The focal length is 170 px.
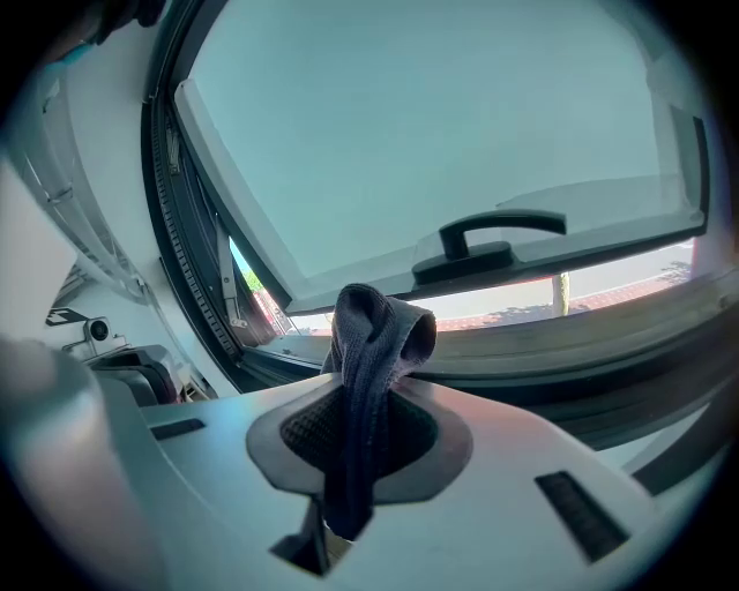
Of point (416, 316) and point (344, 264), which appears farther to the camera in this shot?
point (344, 264)

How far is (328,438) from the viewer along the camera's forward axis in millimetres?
75

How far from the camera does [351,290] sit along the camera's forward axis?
0.349 feet

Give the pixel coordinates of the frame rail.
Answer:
(624, 336)

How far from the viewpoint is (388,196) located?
21.3 cm

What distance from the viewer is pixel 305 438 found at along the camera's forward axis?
63 mm

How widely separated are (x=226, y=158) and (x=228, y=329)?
37.5 centimetres

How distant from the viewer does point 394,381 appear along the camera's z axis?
8.6cm

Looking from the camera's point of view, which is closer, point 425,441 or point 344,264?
point 425,441

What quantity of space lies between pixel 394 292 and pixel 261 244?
0.335m

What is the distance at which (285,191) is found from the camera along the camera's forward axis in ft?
0.879

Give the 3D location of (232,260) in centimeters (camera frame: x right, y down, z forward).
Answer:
(-31.4, -7.3, 34.6)

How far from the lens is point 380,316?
0.097 metres

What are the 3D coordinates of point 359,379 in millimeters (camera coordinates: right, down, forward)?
(-4, 44, 81)

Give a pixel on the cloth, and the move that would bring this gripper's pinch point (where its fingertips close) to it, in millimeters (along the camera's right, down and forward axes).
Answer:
[373, 338], offset (10, -28, -16)

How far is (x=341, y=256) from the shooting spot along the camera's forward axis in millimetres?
299

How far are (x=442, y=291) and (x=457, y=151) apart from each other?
0.164 meters

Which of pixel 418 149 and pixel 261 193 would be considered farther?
pixel 261 193
